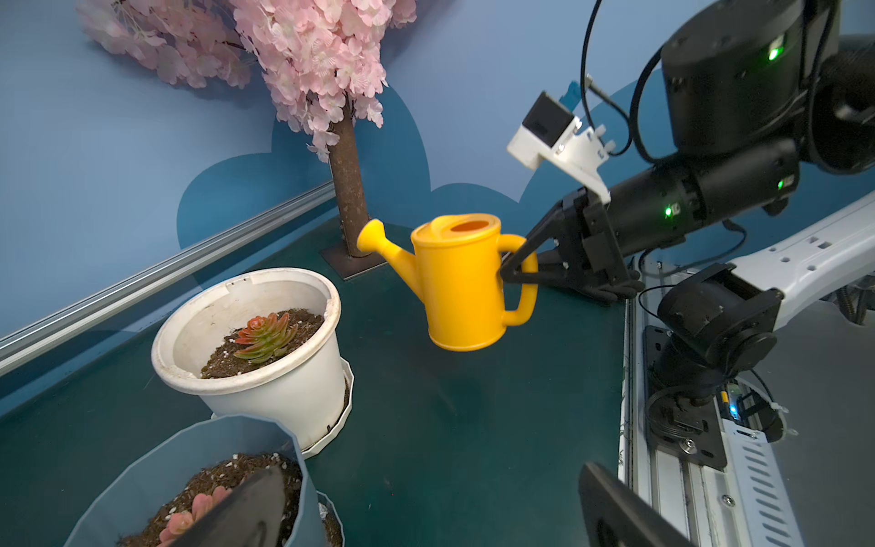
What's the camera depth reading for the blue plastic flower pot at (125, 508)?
20.5 centimetres
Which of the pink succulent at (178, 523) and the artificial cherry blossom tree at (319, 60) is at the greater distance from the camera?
the artificial cherry blossom tree
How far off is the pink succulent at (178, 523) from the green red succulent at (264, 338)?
14.8 centimetres
